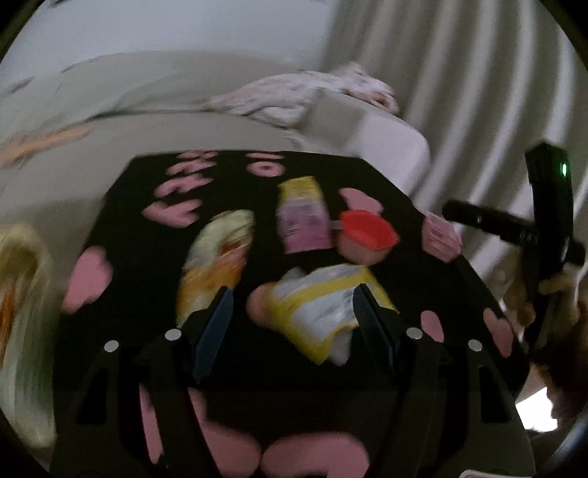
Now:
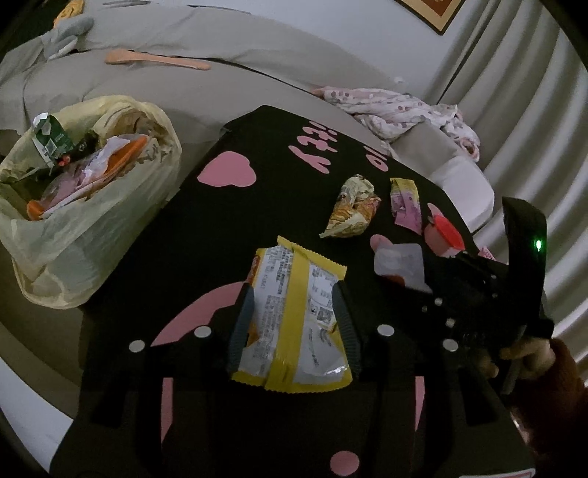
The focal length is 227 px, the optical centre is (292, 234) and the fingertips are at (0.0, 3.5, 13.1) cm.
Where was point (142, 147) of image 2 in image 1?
[13, 297]
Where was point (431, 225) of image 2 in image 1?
[340, 231]
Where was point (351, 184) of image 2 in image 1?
[209, 236]
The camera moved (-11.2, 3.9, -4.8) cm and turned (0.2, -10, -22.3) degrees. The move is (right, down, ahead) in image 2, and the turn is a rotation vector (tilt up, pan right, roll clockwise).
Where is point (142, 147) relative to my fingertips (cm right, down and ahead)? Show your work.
Same point in image 1: (13, 297)
Lens distortion: too large to triangulate
Depth ≈ 16.5 cm
Right of the camera ≈ -13.9 cm
Down from the camera ≈ -8.1 cm
Offset = (right, down, depth) - fingertips = (-13.9, -8.1, 16.5) - (0.0, 3.5, 13.1) = (-13.9, -11.6, 3.4) cm
Would closing now pinch that exact spot? no
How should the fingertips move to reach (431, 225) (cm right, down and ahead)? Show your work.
Same point in image 1: (340, 231)
Lens distortion: too large to triangulate
Depth ≈ 28.2 cm
Right of the camera ≈ 20.2 cm
Down from the camera ≈ -1.4 cm
Offset = (right, down, depth) - fingertips = (20.2, -1.4, 28.2) - (0.0, 3.5, 13.1) = (20.2, -4.9, 15.1) cm
Would closing now pinch that exact spot? no
